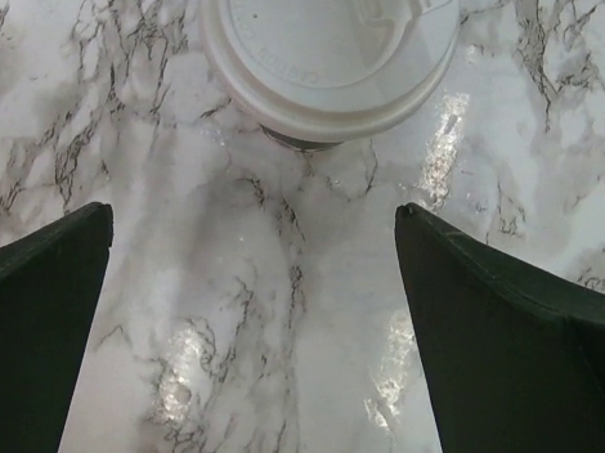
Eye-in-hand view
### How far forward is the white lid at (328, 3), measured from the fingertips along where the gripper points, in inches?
Roughly 2 inches.

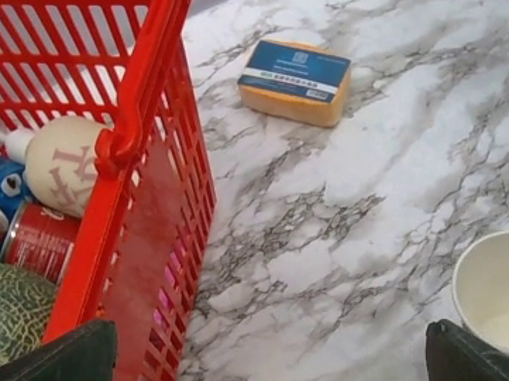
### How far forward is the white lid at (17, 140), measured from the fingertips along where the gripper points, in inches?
Roughly 11 inches.

